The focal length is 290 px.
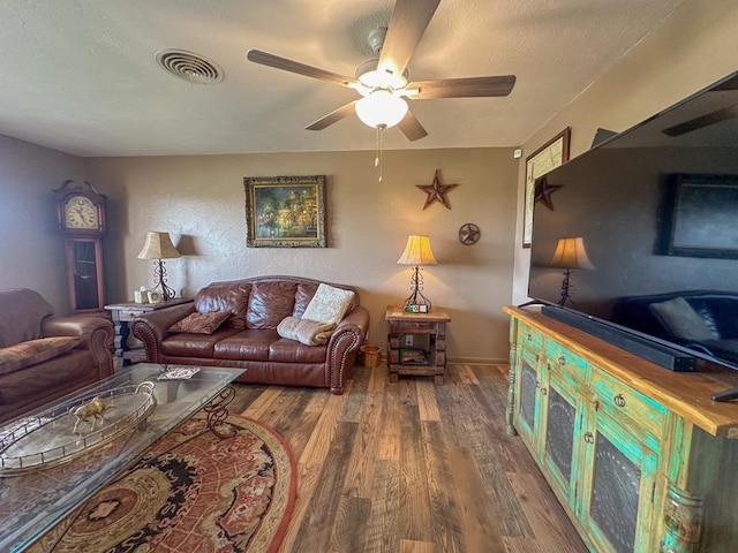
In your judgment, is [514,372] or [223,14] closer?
[223,14]

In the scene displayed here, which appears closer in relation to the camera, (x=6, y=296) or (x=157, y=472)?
(x=157, y=472)

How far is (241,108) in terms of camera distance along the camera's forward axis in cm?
234

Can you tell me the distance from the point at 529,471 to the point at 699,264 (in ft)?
4.63

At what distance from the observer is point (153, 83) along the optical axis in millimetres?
1987

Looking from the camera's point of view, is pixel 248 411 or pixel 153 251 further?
pixel 153 251

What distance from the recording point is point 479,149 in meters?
3.19

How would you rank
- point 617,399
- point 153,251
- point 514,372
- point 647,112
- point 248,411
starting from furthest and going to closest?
point 153,251 > point 248,411 > point 514,372 > point 647,112 > point 617,399

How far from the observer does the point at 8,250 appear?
294 cm

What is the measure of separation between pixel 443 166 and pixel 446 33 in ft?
5.89

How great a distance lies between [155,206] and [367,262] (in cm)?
268

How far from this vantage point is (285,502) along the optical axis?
58.0 inches

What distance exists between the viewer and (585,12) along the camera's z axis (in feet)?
4.49

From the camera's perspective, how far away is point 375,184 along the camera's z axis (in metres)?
3.33

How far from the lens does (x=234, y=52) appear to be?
1.66 meters

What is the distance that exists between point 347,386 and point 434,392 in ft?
2.63

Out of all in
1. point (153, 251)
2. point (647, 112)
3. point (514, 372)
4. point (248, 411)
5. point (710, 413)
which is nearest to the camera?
point (710, 413)

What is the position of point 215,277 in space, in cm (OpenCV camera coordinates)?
(-189, 1, 361)

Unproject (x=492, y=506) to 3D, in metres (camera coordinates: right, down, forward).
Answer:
(0.62, 1.15, 1.47)

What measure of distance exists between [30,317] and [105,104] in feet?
6.18

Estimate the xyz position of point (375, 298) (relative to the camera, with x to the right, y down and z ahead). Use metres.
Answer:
(0.07, 0.26, 3.43)

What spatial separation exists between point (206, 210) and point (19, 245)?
5.84 ft

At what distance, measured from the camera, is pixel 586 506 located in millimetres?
1184
